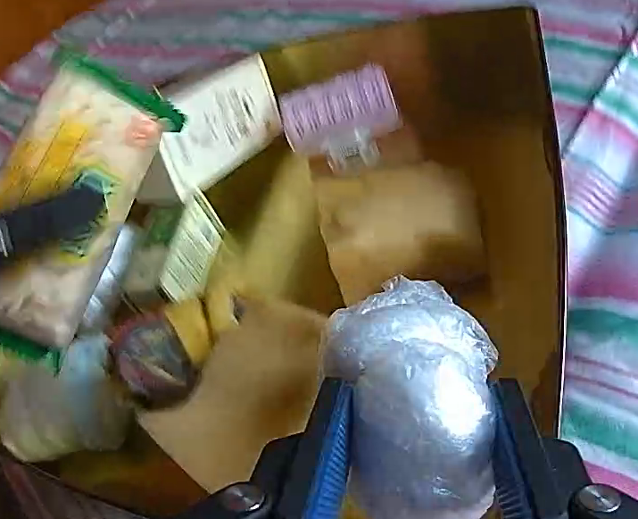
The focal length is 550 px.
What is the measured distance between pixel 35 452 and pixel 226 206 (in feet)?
0.595

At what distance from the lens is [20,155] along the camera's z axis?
0.186 m

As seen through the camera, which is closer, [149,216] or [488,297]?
[488,297]

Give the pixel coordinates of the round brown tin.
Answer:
(155, 359)

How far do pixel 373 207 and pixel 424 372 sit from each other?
0.137 metres

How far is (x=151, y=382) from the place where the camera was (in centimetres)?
20.0

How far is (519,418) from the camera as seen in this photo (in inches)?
3.86

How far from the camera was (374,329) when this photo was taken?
124 mm

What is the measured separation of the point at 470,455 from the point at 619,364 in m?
0.119

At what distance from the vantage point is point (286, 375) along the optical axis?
174mm

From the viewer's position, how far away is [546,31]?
12.84 inches

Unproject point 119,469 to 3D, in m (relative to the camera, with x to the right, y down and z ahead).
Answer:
(-0.103, 0.103, 0.249)

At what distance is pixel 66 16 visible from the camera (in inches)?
34.58

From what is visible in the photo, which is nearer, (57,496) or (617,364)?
(617,364)

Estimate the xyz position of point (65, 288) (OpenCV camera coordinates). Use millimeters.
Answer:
(-93, 10, 185)

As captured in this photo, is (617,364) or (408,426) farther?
(617,364)

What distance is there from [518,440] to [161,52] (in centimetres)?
57.7

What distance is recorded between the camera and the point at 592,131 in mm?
260

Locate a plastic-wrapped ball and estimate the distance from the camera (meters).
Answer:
[418,417], 0.106 meters
